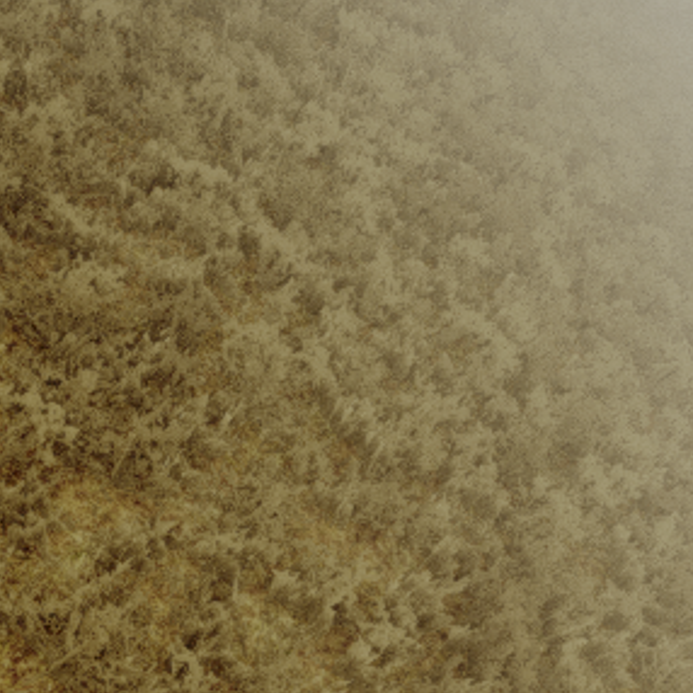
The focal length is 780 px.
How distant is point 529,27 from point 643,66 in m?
5.10

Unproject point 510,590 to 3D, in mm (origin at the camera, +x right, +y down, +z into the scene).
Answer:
(1155, 1705, 5201)

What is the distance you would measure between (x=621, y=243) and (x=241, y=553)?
301 inches

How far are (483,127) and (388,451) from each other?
6168mm

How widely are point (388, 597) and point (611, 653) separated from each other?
6.61 ft

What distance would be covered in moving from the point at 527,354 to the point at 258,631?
4.27m

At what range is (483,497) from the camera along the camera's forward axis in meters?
6.38

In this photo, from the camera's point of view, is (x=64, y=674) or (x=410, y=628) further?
(x=410, y=628)

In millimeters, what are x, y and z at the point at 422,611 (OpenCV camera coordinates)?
(558, 1885, 5337)

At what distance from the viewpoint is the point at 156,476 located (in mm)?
4771

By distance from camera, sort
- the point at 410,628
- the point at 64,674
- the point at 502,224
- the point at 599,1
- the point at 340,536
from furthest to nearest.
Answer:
the point at 599,1 → the point at 502,224 → the point at 340,536 → the point at 410,628 → the point at 64,674

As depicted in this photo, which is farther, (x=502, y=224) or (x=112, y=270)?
(x=502, y=224)

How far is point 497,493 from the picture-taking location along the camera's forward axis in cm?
625

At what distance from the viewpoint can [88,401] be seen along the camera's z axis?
486 centimetres

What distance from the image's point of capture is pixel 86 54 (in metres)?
7.20

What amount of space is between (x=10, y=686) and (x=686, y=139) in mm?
14345

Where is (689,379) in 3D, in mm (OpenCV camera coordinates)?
(4298, 421, 9215)

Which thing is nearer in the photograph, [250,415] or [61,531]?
[61,531]

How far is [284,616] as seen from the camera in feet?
16.5

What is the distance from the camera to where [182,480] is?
206 inches

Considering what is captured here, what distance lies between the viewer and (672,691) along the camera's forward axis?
5.81m

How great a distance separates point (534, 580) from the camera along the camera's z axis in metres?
6.03

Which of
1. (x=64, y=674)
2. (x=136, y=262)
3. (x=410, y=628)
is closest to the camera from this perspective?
(x=64, y=674)
